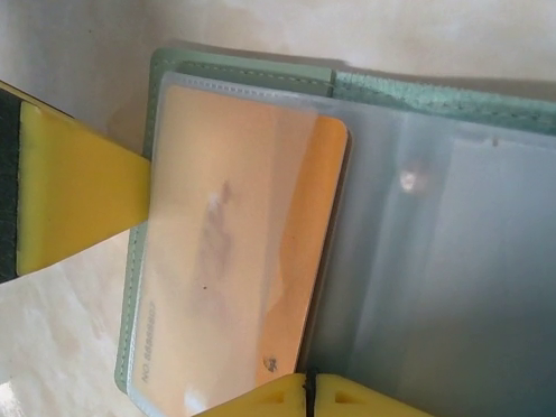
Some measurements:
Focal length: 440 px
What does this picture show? An open pale green holder with clear plastic sleeves, one holding an orange card, lies on a light marbled surface between yellow gripper fingers.
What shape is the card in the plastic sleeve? Rectangular with rounded corners
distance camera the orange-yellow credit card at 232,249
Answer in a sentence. It's roughly 10.3 cm from the lens.
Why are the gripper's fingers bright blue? The gripper's fingers are not blue; they are yellow.
